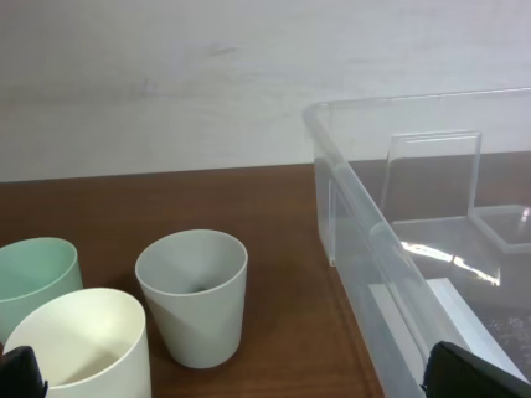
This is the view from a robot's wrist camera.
Give me the width of the grey cup at column 191, row 267, please. Reply in plain English. 66 millimetres wide.
